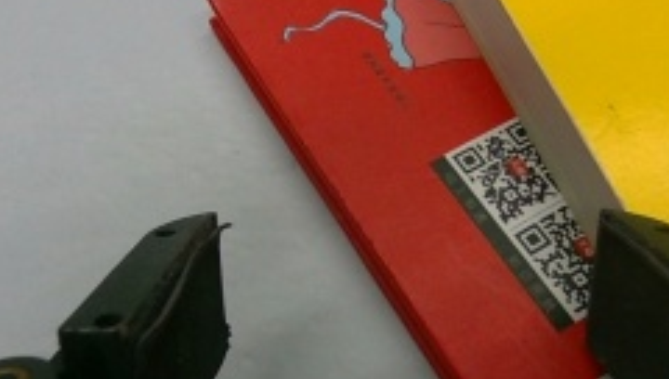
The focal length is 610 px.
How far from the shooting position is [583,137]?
0.108 metres

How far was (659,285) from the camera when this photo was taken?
72 millimetres

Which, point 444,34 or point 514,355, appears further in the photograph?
point 444,34

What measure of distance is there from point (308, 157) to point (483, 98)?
40 mm

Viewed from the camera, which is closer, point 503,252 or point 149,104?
point 503,252

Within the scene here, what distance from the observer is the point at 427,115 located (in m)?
0.130

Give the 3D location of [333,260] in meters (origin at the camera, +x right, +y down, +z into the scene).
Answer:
(0.000, 0.015, 0.128)

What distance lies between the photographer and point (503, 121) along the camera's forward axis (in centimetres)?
12.7

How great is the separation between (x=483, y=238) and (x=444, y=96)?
0.035 m

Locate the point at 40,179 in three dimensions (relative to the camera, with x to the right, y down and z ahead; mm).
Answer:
(-69, -2, 144)

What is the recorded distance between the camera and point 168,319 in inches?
2.86

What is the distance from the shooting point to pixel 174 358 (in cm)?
7.4

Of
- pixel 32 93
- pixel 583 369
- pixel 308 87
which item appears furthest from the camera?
pixel 32 93

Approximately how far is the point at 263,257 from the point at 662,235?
0.078m

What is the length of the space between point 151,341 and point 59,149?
0.315 ft

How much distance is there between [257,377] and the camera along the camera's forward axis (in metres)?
0.116

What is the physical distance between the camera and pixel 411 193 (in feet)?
0.397

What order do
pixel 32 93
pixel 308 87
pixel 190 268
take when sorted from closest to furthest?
pixel 190 268 < pixel 308 87 < pixel 32 93

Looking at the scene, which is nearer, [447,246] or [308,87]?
[447,246]

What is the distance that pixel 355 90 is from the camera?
0.135 meters

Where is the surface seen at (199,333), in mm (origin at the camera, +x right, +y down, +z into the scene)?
(-19, 20, 84)

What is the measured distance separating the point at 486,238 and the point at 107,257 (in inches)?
3.16
